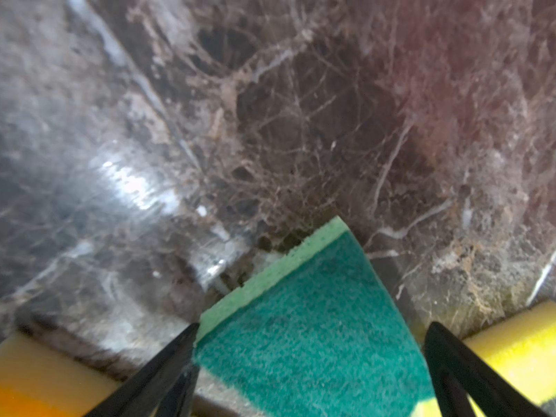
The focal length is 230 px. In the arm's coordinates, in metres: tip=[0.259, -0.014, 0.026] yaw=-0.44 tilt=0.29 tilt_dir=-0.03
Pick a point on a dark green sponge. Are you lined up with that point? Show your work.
Dark green sponge: at (306, 339)
Going straight down, the gripper lands at: (310, 337)
Error right in the picture ≈ -0.001 m
Error up in the picture ≈ 0.000 m
Picture right, in the arm's axes = (cos(yaw), sin(yaw)) = (cos(-0.44), sin(-0.44)) = (0.905, -0.426)
Picture up, in the arm's axes = (-sin(yaw), cos(yaw)) = (0.426, 0.905)
Move = error right × picture right + error up × picture up = -0.001 × (0.905, -0.426) + 0.000 × (0.426, 0.905) = (-0.001, 0.000) m
Goal = tip + move = (0.259, -0.014) + (-0.001, 0.000) = (0.258, -0.014) m
Distance to move = √((-0.001)² + 0.000²) = 0.001 m
Lined up (within 0.02 m)? 0.001 < 0.02, so yes
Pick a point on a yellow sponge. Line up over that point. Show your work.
Yellow sponge: at (528, 346)
Going straight down, the gripper lands at: (310, 337)
Error right in the picture ≈ 0.136 m
Error up in the picture ≈ -0.044 m
Picture right, in the arm's axes = (cos(yaw), sin(yaw)) = (cos(-0.44), sin(-0.44)) = (0.905, -0.426)
Picture up, in the arm's axes = (-sin(yaw), cos(yaw)) = (0.426, 0.905)
Move = error right × picture right + error up × picture up = 0.136 × (0.905, -0.426) + (-0.044) × (0.426, 0.905) = (0.104, -0.098) m
Goal = tip + move = (0.259, -0.014) + (0.104, -0.098) = (0.363, -0.112) m
Distance to move = √(0.104² + (-0.098)²) = 0.143 m
Already lined up (within 0.02 m)? 0.143 ≥ 0.02, so no
